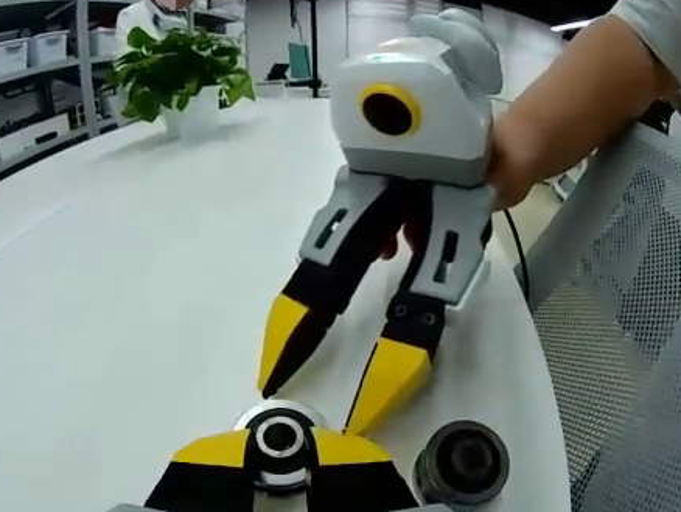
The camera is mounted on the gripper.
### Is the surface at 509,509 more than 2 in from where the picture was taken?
yes

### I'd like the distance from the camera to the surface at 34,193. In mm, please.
415

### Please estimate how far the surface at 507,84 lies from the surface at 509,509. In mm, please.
5786

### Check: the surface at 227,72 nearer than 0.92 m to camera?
yes

